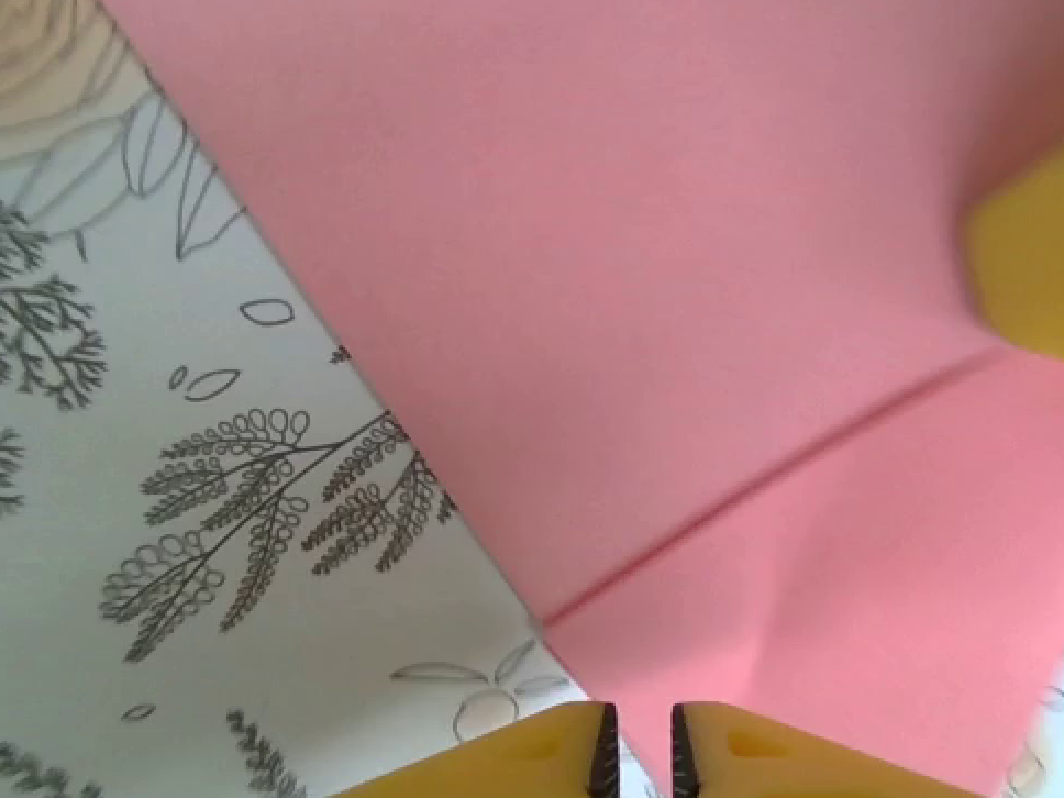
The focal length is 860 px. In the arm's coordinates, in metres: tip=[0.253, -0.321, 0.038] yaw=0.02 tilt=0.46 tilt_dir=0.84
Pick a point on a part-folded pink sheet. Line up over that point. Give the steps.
Part-folded pink sheet: at (614, 170)
Spot straight below the gripper: (590, 662)
Gap right in the image: about 0.004 m
Gap up in the image: about 0.064 m
Image right, in the arm's axes = (cos(yaw), sin(yaw)) = (cos(0.02), sin(0.02)) = (1.000, 0.020)
Image up, in the arm's axes = (-sin(yaw), cos(yaw)) = (-0.020, 1.000)
Move = gap right * image right + gap up * image up = 0.004 * (1.000, 0.020) + 0.064 * (-0.020, 1.000) = (0.003, 0.064) m
Target = tip + move = (0.253, -0.321) + (0.003, 0.064) = (0.256, -0.257) m
Length of the move = sqrt(0.003^2 + 0.064^2) = 0.064 m
Lined up to begin with (within 0.02 m)? 0.064 >= 0.02, so no
